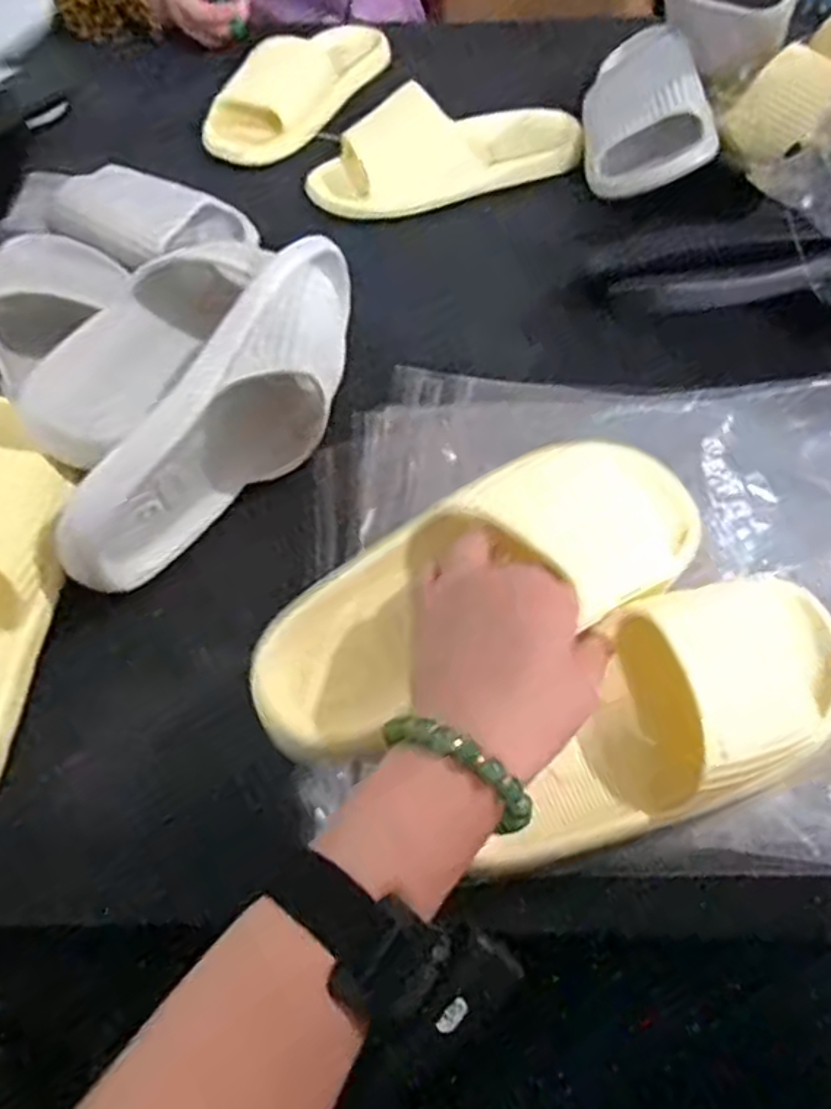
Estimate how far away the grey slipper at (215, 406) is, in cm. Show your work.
Opposite edges: (346, 261), (74, 581)
Actual size across the view ≈ 25.7 cm
Apparent size = sqrt((346 - 74)^2 + (581 - 261)^2) = 420 px
Focal length ≈ 870 px
Distance = focal length * actual size / apparent size = 870 * 25.7 / 420 = 53.2 cm
